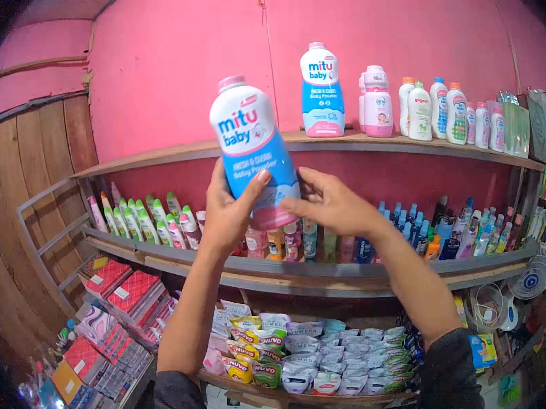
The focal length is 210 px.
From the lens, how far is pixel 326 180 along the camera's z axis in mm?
274

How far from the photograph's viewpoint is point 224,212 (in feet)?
0.825

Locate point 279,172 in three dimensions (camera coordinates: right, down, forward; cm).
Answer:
(0.8, -4.2, 27.4)

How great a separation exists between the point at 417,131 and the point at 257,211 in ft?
1.261

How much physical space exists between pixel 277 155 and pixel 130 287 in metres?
0.924

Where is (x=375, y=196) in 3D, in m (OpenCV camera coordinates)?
(0.339, -0.026, 0.633)

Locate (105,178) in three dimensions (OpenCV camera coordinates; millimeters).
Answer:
(-959, -150, 906)

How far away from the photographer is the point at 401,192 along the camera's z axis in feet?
1.973

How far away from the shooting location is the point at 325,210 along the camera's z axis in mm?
251

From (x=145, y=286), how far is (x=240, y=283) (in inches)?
21.35

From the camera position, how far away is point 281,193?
280 millimetres

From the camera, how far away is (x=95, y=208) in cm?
82.5

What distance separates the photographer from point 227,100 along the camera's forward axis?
235mm

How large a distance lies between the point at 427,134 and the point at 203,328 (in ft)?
1.894

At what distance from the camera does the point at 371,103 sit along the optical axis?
0.370 meters

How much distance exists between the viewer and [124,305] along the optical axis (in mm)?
645
